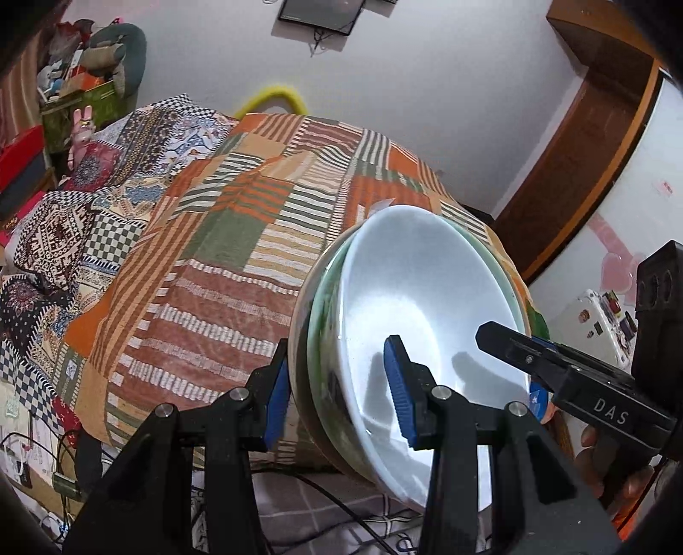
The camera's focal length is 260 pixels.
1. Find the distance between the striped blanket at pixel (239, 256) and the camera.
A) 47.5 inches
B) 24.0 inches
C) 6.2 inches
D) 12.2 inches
D) 12.2 inches
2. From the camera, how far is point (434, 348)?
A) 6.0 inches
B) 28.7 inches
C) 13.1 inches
A) 6.0 inches
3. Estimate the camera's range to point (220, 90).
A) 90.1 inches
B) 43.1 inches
B) 43.1 inches
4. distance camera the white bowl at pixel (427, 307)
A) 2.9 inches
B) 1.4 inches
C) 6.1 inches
C) 6.1 inches
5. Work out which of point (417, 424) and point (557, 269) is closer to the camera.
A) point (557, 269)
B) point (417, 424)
B) point (417, 424)
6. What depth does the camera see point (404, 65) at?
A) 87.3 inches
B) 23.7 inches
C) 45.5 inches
C) 45.5 inches
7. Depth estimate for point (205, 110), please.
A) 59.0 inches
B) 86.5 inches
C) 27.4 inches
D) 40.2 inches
C) 27.4 inches
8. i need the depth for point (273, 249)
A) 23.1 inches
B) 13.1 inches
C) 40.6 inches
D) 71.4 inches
B) 13.1 inches
